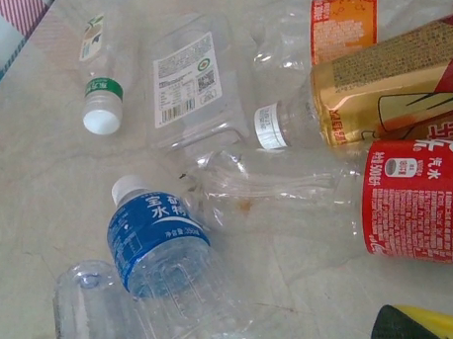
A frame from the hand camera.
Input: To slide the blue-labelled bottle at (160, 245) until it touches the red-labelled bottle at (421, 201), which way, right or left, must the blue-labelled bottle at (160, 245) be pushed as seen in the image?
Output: right
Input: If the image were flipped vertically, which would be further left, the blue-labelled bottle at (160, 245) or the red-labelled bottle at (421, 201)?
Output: the blue-labelled bottle
